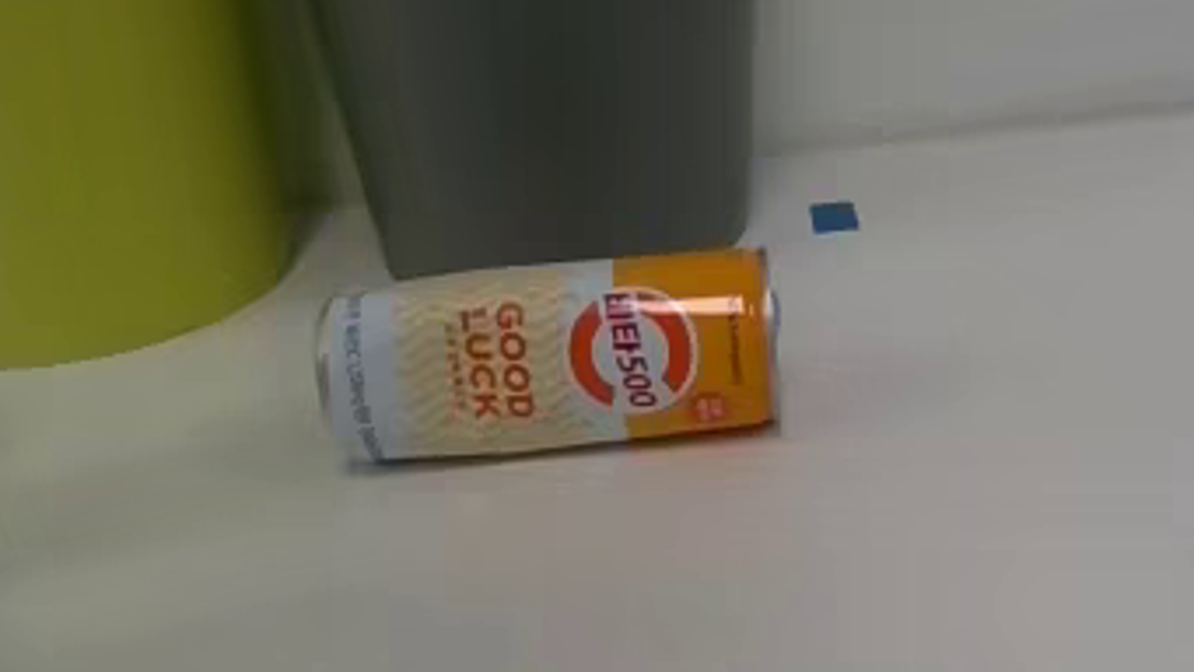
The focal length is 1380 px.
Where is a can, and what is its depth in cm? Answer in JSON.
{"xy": [677, 341], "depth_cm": 38.8}
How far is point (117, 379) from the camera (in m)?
0.512
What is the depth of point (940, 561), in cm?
34.5
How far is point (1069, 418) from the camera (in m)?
0.404
